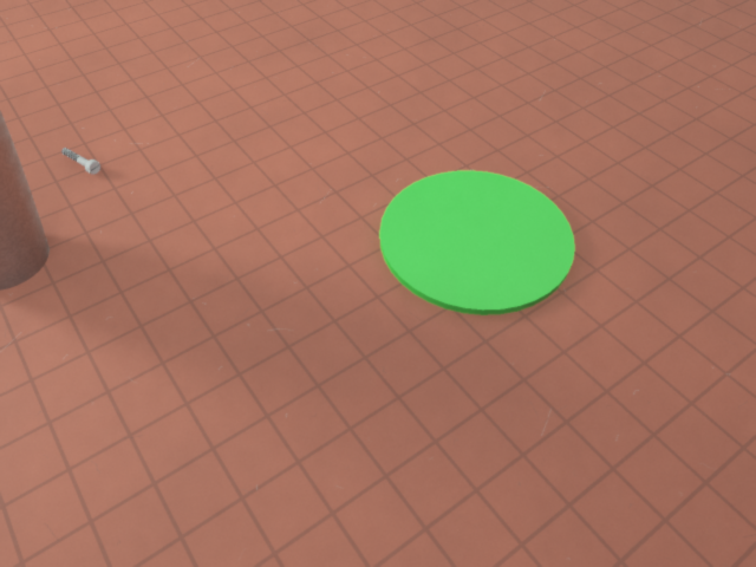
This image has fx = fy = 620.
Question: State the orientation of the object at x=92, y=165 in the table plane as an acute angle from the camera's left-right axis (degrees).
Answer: Approximately 35 deg

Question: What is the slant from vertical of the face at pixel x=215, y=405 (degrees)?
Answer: Approximately 90 deg

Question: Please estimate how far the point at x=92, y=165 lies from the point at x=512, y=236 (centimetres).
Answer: Approximately 22 cm

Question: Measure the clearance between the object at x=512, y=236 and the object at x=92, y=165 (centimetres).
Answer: Approximately 16 cm

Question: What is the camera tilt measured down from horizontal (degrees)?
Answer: Approximately 50 deg

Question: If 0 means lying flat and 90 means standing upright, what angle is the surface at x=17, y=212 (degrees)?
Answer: Approximately 82 deg

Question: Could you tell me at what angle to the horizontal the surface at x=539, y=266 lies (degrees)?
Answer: Approximately 0 deg

